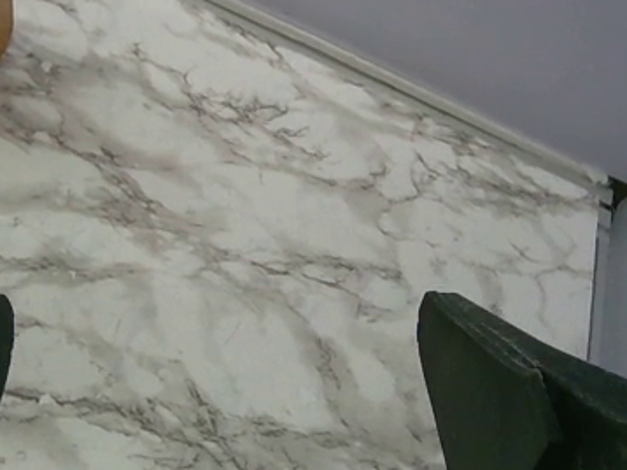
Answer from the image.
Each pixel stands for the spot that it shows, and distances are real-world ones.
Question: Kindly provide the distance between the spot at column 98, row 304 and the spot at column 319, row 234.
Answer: Best guess: 18.7 cm.

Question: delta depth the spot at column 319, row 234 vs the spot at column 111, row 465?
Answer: by 13.9 cm

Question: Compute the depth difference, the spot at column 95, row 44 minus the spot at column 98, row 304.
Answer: by 11.1 cm

